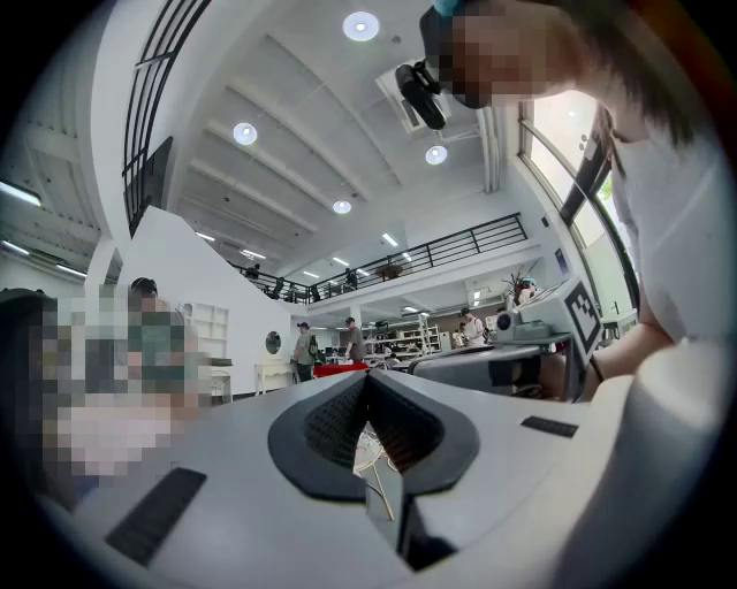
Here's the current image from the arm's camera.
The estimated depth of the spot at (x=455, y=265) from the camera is 4.12 metres.
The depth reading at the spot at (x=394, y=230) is 5.62 metres.
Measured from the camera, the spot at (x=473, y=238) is 4.20 metres away.
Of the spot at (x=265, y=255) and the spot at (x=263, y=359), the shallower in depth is the spot at (x=263, y=359).
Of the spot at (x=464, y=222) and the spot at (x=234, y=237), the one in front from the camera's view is the spot at (x=464, y=222).
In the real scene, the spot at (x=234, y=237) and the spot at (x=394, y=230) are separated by 6.20 metres, point to point.
